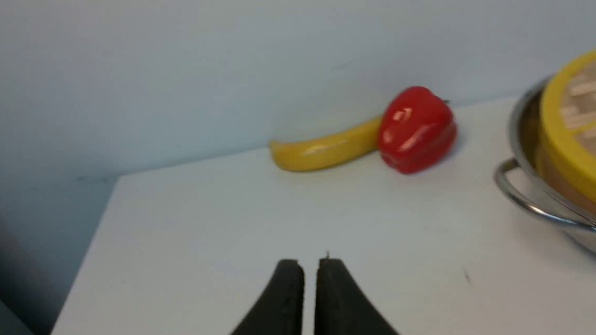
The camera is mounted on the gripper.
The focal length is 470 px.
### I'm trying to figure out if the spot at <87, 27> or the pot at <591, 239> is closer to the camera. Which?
the pot at <591, 239>

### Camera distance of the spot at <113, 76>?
22.1 inches

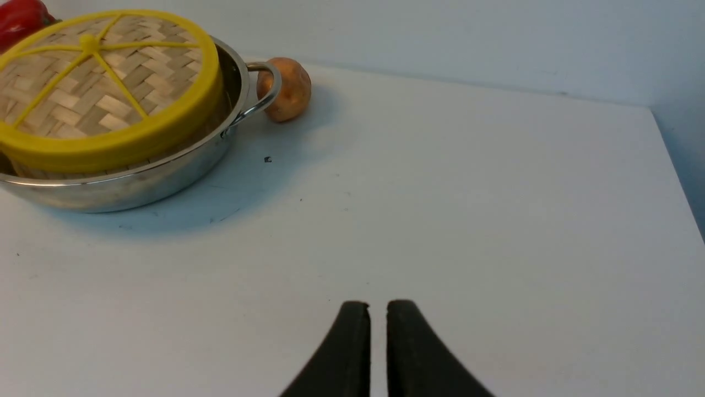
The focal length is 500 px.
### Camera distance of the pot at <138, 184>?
16.7 inches

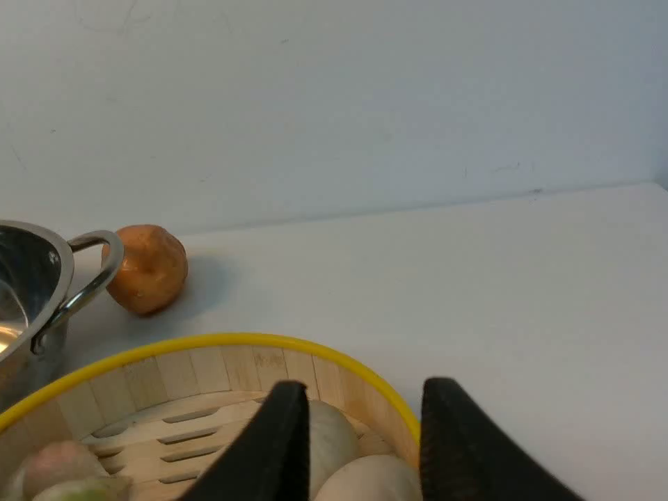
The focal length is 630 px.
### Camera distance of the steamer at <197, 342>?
13.4 inches

